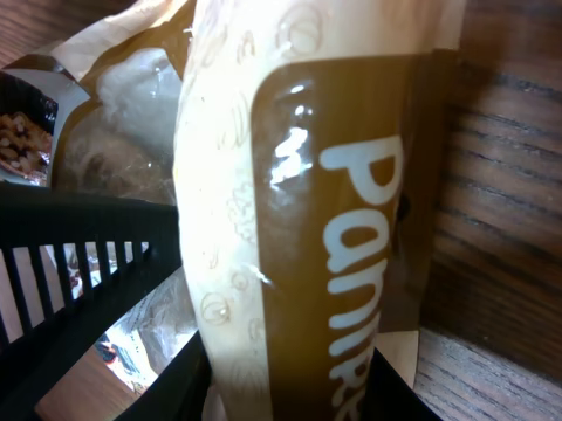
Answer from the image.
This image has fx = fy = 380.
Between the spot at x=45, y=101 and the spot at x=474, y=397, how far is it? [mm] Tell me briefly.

Roughly 156 mm in a straight line.

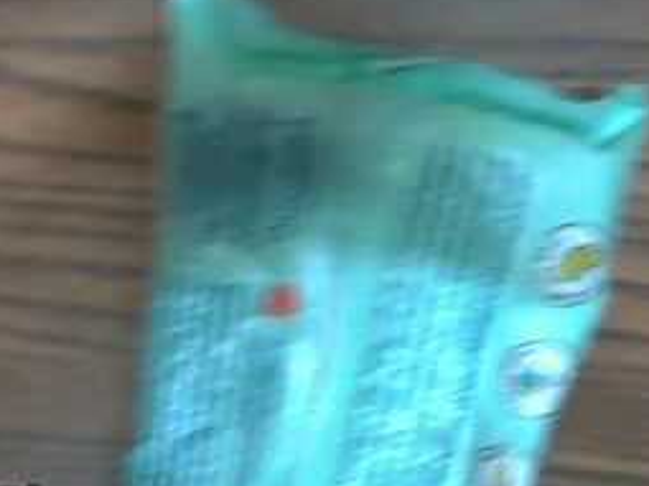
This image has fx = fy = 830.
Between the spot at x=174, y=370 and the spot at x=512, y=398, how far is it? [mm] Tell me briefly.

Roughly 56 mm in a straight line.

